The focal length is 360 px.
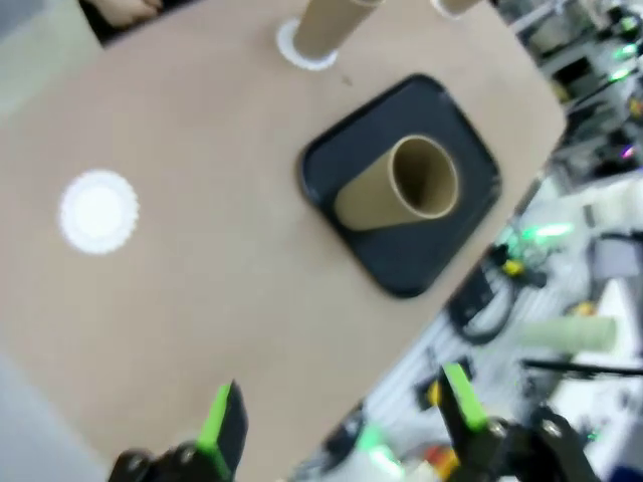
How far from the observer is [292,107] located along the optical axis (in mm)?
472

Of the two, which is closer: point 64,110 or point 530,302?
point 64,110

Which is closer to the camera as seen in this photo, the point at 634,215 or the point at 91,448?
the point at 91,448

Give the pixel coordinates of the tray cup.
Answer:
(397, 185)

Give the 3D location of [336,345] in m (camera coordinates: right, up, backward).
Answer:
(0.009, -0.113, -0.480)

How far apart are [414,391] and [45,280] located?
66.2cm

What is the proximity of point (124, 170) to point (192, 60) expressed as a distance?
177mm

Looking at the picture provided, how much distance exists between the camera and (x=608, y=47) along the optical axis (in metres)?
1.382

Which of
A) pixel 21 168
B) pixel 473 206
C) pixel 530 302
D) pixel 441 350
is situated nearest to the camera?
pixel 21 168

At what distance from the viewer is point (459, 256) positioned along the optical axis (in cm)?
56.2

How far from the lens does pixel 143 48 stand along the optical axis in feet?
1.275

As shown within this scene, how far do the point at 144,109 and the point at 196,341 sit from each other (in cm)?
29.9

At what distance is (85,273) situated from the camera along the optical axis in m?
0.361

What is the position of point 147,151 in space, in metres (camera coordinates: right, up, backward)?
(-0.223, 0.136, -0.394)

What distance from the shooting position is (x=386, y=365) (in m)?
0.508

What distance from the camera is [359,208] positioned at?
1.355 feet

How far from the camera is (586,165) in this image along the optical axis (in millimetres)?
1988

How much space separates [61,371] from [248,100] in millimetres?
422

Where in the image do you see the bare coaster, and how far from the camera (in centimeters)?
(96, 210), 36.8 centimeters
